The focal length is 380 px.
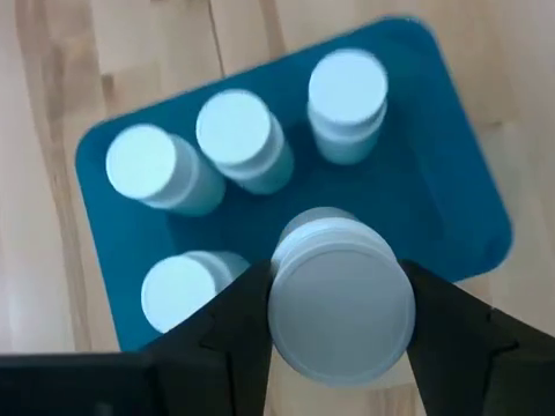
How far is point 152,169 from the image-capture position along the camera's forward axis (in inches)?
7.26

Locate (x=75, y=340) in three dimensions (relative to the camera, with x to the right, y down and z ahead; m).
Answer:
(-0.138, 0.091, 0.264)

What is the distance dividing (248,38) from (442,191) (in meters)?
0.17

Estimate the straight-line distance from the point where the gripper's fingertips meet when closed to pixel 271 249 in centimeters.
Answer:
14.1

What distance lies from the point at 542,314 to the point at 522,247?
0.04 m

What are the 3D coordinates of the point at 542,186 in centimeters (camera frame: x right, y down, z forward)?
(16.7, -1.4, 22.4)

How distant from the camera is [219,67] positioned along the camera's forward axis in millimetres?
275

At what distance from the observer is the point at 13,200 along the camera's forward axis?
0.946ft

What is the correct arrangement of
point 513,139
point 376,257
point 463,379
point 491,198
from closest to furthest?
point 463,379 → point 376,257 → point 491,198 → point 513,139

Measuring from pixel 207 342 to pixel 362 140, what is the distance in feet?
0.49

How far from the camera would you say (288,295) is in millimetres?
102

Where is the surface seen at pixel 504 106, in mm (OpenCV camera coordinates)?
(149, -66, 235)

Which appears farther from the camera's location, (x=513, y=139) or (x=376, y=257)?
(x=513, y=139)

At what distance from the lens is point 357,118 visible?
0.551 feet

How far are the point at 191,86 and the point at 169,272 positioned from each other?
0.15m

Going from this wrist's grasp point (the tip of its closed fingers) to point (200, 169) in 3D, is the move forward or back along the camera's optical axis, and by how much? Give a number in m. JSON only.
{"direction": "forward", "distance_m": 0.090}

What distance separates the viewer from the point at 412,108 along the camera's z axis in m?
0.24

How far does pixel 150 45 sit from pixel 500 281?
29.3cm

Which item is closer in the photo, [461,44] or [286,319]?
[286,319]

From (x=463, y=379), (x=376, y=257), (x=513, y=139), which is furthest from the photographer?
(x=513, y=139)

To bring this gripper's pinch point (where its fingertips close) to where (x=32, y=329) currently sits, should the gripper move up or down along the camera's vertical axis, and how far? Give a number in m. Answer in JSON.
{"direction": "down", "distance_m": 0.065}

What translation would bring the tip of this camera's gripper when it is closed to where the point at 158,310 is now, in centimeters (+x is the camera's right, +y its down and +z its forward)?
(-7.3, 2.8, 7.0)

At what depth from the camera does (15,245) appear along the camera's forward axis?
283 millimetres

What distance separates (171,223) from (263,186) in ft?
0.24

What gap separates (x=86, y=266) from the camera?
27.2 centimetres

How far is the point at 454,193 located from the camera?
23.2cm

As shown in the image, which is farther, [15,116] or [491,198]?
[15,116]
